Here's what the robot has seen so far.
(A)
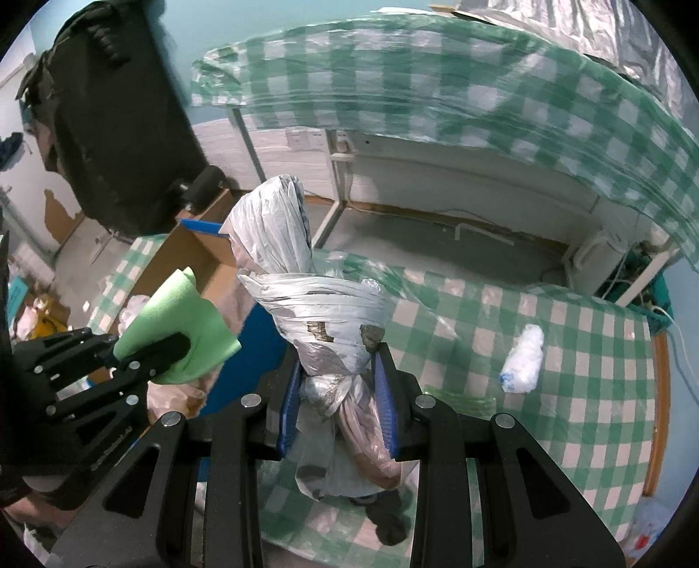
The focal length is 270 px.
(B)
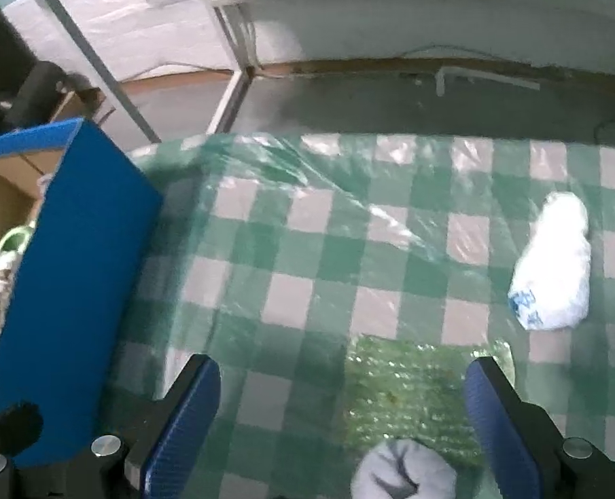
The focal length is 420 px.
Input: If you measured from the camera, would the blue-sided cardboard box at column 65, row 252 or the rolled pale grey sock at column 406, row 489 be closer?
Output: The rolled pale grey sock
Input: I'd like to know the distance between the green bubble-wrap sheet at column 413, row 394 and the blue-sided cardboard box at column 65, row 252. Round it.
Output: Roughly 23 cm
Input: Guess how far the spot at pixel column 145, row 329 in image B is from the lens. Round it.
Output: Roughly 29 cm
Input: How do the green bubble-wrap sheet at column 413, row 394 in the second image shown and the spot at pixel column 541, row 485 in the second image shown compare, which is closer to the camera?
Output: The spot at pixel column 541, row 485 in the second image shown
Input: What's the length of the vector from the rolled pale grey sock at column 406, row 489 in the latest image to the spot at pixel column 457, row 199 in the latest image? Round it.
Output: Roughly 19 cm
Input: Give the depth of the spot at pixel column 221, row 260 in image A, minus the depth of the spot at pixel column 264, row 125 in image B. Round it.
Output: -43 cm
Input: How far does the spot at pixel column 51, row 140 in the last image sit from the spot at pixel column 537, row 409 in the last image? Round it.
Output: Roughly 34 cm
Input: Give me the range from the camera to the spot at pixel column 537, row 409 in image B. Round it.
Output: Roughly 8 cm
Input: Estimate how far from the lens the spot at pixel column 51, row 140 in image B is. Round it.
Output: Roughly 27 cm
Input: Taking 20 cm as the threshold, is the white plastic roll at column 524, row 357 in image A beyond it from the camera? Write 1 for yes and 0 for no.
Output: 1
